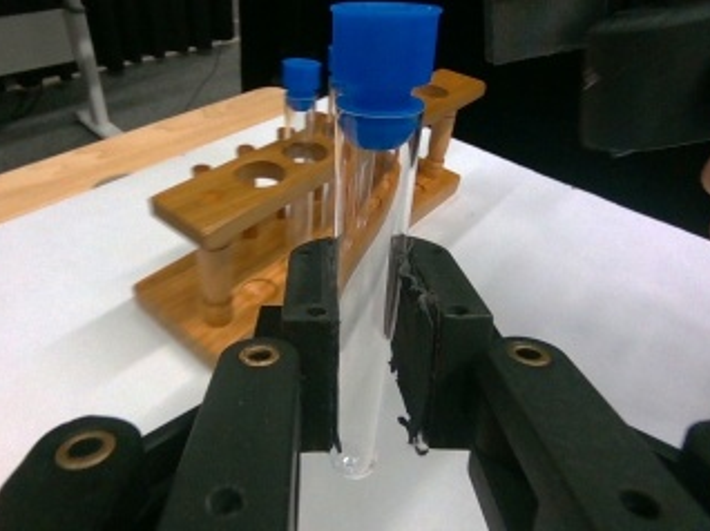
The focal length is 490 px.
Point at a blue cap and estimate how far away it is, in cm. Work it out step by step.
Position in the image: (300, 68)
Endpoints: (301, 59), (301, 110)
Size in pixels = 110 − 59 = 51 px
Physical size ≈ 2.1 cm
Distance = focal length × physical size ÷ size in pixels = 490 × 2.1 ÷ 51 = 20.2 cm
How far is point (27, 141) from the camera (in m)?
1.618
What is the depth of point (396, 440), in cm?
21.6
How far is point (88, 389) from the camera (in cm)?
22.4
